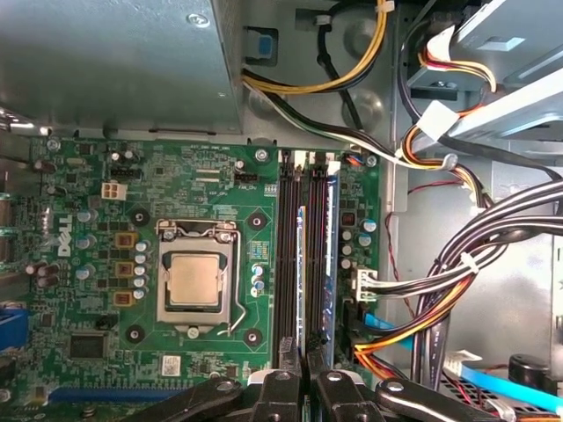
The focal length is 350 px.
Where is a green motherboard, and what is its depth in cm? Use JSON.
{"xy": [89, 352], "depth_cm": 21.9}
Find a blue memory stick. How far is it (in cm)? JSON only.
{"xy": [332, 255], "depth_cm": 20.5}
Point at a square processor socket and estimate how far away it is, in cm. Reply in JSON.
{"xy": [194, 281], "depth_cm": 21.9}
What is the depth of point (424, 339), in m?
0.185
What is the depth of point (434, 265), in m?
0.194
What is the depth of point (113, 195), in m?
0.216
